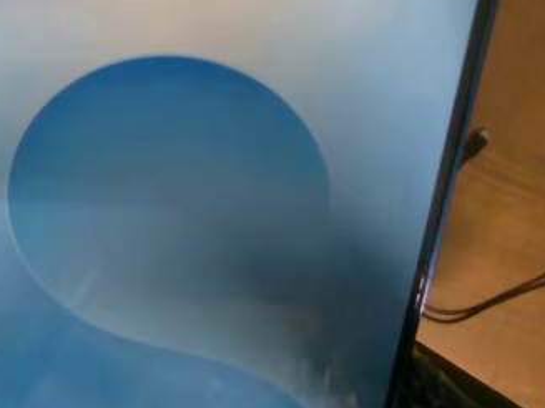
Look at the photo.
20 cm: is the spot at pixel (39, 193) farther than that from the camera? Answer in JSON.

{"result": false}

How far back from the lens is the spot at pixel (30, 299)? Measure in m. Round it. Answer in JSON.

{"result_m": 0.08}

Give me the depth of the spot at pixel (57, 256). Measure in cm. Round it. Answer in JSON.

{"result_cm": 8}

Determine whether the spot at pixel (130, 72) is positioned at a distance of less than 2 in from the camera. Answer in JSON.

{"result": false}

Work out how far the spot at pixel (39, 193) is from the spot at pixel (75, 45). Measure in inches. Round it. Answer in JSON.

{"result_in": 1}

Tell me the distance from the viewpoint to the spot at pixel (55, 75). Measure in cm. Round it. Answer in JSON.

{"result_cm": 7}

